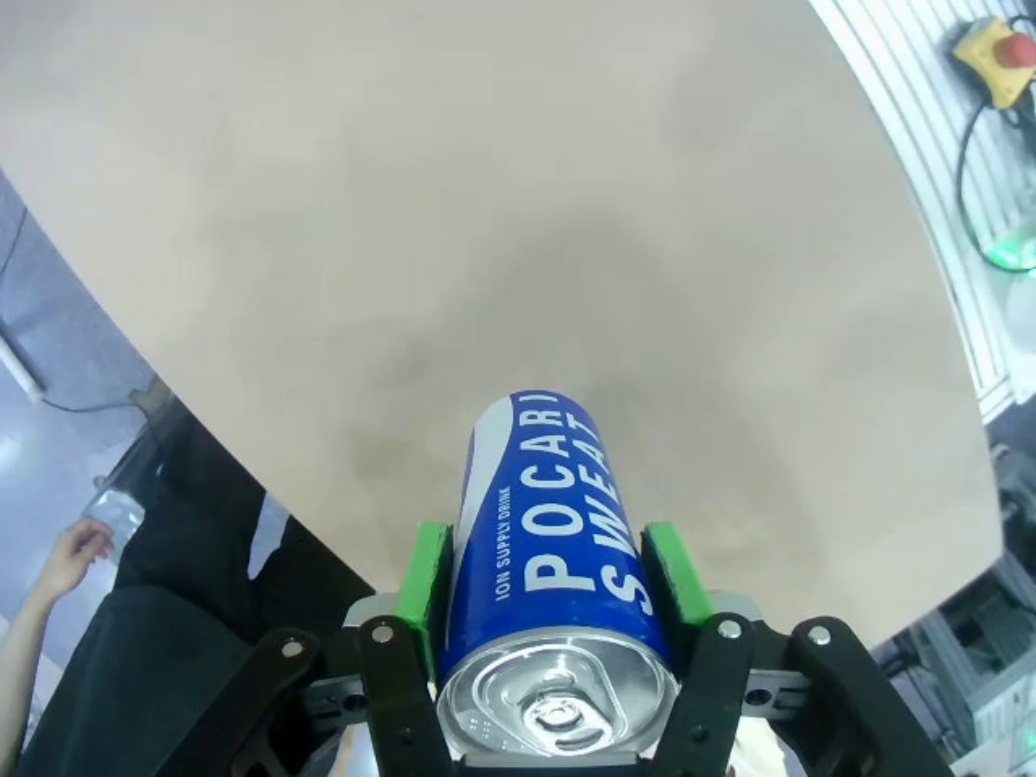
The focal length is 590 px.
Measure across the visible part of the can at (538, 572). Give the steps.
Actual size ~ 4.3 cm
Opposite edges: (454, 569), (643, 576)
Apparent size = sqrt((643 - 454)**2 + (576 - 569)**2) = 189 px
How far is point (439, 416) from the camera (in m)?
0.467
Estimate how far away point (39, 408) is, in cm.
146.2
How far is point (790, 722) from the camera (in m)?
0.093
